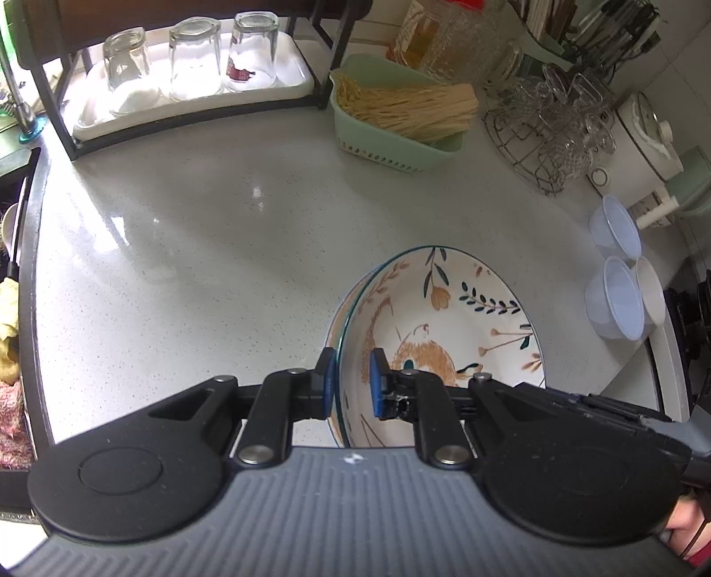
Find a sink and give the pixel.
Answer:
[9, 173]

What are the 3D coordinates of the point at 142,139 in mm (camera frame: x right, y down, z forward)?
(-215, -142, 266)

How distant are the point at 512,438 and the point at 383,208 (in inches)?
10.84

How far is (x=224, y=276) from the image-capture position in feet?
0.811

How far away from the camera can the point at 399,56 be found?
38.8 cm

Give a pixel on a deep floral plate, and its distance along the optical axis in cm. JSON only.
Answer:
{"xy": [445, 320], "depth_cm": 22.0}

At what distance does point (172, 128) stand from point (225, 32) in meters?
0.126

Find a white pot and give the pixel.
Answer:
[645, 142]

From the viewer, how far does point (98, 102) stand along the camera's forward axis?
0.249 m

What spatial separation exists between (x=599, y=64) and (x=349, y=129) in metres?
0.639

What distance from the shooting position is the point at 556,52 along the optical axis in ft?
1.284

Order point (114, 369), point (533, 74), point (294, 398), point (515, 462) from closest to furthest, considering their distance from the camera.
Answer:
1. point (515, 462)
2. point (294, 398)
3. point (114, 369)
4. point (533, 74)

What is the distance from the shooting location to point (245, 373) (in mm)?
226

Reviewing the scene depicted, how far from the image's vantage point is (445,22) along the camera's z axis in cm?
30.0

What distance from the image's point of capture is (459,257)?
21.5cm

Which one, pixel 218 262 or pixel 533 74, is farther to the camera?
pixel 533 74

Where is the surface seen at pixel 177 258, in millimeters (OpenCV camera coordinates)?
(-141, -16, 240)

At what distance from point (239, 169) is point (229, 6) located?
0.192m

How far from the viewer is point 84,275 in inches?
8.20

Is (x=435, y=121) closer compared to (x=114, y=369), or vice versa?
(x=114, y=369)
